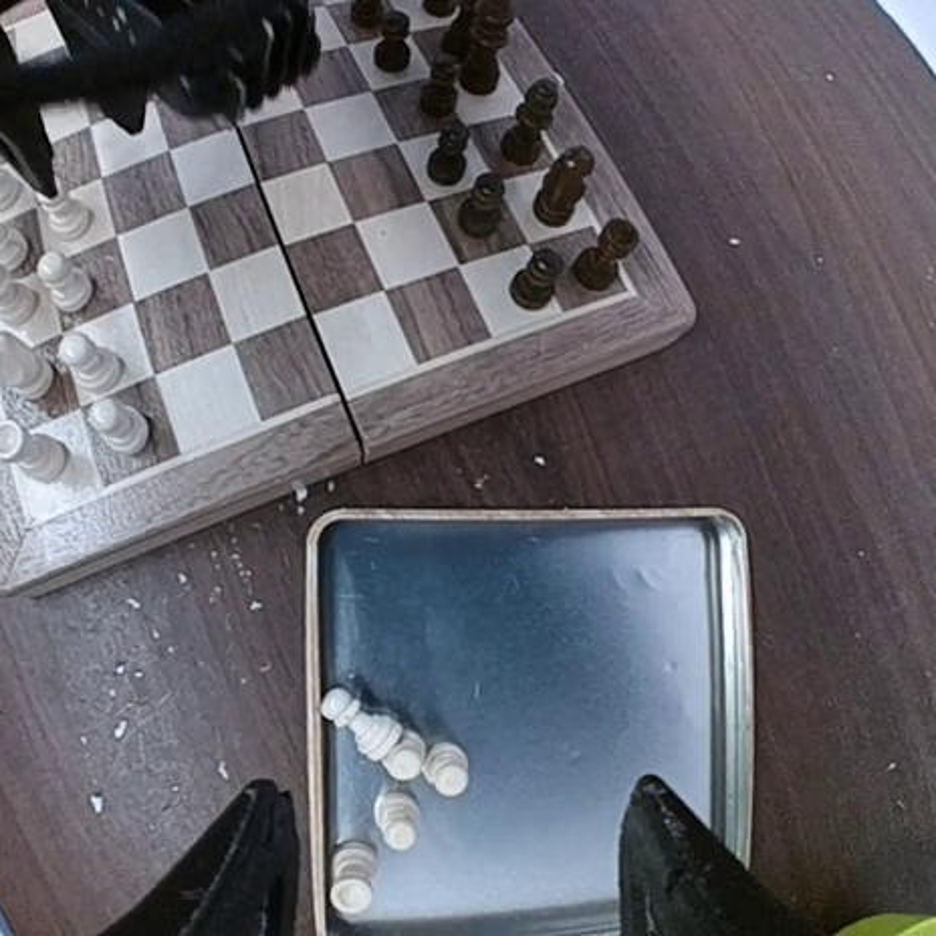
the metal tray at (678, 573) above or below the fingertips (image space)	above
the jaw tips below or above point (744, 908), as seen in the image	above
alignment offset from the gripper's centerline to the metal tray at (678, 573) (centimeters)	right by 9.0 / down by 6.3
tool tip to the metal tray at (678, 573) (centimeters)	19.0
